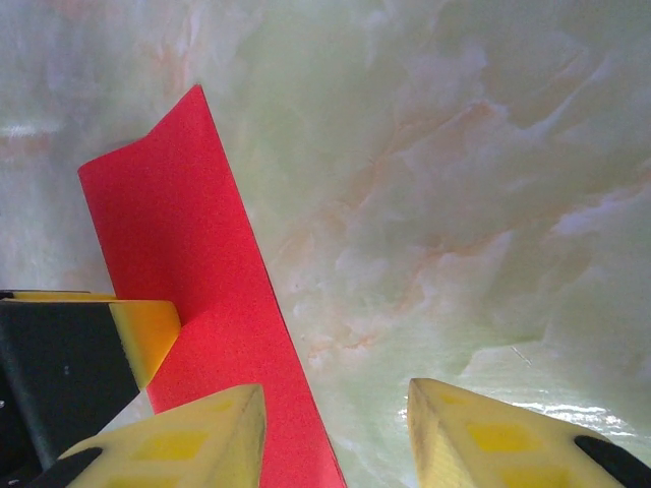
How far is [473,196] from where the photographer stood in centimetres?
10.4

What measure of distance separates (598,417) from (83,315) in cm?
16.0

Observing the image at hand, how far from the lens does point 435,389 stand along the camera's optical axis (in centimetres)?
8.3

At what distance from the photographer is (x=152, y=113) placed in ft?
0.59

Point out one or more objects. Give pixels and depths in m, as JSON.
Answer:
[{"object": "paper", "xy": [174, 225], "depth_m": 0.187}]

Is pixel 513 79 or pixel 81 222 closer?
pixel 513 79

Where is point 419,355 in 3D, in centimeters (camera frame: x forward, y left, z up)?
(12.3, -2.8, -3.4)

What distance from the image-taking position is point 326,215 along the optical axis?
134 mm

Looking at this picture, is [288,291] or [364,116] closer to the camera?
[364,116]

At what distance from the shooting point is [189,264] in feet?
0.61

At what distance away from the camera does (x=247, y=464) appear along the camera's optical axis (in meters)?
0.08

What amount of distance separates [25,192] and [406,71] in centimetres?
30.8

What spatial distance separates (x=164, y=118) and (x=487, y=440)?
0.17 meters

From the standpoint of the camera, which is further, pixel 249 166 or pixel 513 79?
pixel 249 166

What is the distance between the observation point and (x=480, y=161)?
10.2 cm

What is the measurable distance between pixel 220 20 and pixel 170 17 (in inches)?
1.22

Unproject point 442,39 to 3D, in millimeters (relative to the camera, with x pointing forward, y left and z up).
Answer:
(101, -29, 53)

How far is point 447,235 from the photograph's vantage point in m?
0.11
